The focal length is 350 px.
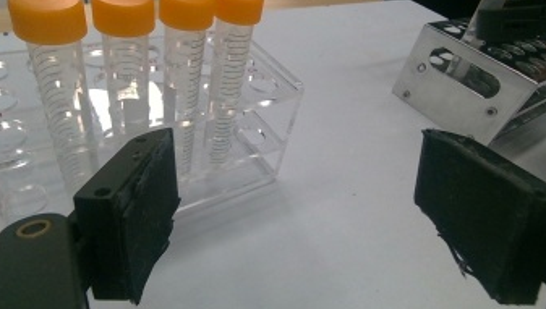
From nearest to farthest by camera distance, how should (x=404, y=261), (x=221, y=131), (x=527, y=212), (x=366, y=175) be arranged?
(x=527, y=212) < (x=221, y=131) < (x=404, y=261) < (x=366, y=175)

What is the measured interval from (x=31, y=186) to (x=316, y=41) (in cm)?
34.3

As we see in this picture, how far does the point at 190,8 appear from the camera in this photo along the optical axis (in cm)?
12.6

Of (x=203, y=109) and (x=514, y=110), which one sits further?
(x=514, y=110)

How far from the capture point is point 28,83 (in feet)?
0.497

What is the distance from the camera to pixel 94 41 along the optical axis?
0.319 m

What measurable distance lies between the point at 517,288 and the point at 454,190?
23mm

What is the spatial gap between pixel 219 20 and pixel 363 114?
0.204m

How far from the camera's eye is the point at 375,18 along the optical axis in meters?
0.510

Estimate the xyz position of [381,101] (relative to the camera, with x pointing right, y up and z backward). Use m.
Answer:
(0.105, 0.052, -0.343)

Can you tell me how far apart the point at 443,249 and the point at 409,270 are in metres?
0.033

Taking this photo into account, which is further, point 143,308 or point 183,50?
point 143,308

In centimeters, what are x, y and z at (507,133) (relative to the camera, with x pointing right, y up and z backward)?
(22.7, 2.1, -34.6)

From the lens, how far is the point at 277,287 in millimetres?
183

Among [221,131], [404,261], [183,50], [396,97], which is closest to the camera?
[183,50]

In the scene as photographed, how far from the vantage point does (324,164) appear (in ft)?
0.851

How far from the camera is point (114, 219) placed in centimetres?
6.3

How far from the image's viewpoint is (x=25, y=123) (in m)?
0.131

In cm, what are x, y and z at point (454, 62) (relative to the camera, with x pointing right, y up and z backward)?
(15.6, 8.0, -30.5)

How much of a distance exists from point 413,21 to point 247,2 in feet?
1.563

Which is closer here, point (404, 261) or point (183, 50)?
point (183, 50)

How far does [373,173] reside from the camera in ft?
0.860

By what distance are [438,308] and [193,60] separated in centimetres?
17.9
